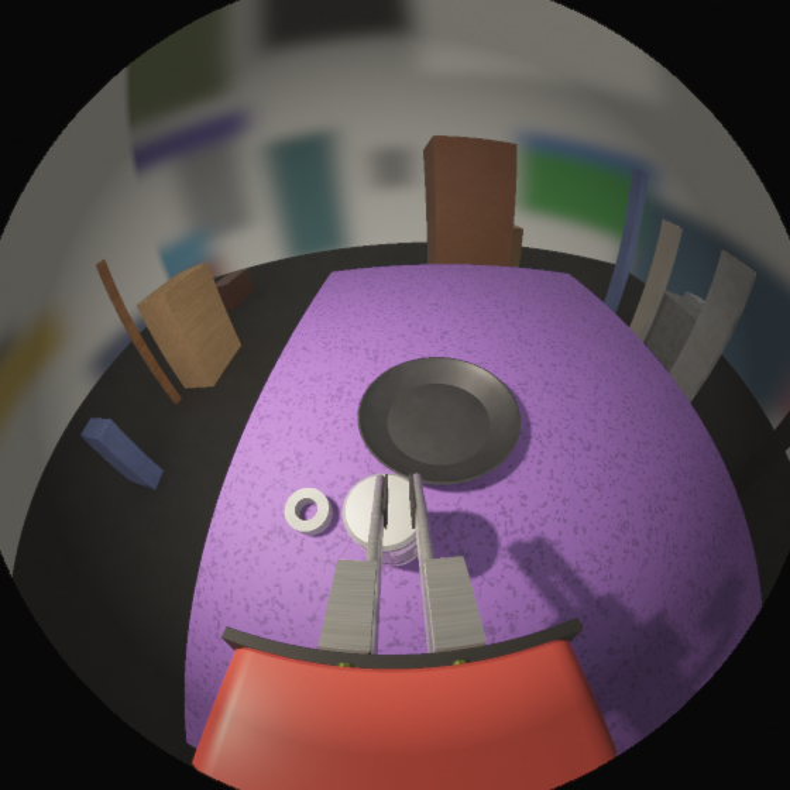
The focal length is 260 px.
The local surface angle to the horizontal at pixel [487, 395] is 31°.
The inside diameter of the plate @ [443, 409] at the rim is 24 cm.
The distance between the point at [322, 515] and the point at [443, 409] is 24 cm.
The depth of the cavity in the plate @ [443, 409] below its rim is 3 cm.
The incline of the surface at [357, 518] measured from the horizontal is 0°.
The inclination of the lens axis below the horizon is 46°.
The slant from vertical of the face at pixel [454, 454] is 89°.
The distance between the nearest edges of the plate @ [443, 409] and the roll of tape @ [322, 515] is 8 cm.
